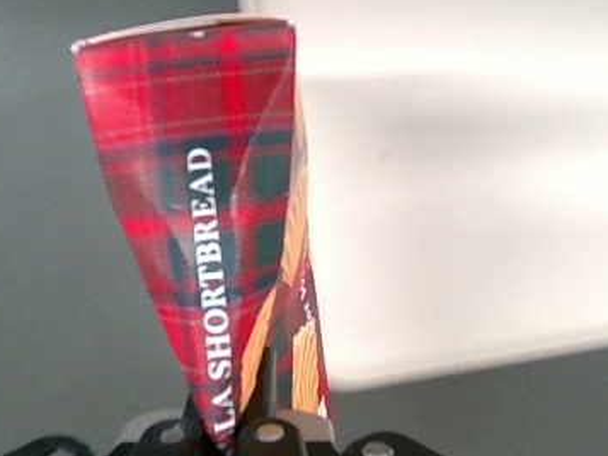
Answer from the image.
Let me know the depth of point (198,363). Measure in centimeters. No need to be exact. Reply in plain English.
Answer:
12 cm from the camera.
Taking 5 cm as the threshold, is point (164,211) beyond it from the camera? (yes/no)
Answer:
Yes
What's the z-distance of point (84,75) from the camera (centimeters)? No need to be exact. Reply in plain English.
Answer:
That's 11 cm.
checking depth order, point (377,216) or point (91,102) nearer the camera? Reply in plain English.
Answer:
The nearer one is point (91,102).
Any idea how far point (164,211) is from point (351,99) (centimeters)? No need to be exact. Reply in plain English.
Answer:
Around 27 cm.
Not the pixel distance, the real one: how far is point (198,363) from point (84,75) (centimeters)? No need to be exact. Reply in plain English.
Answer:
approx 6 cm
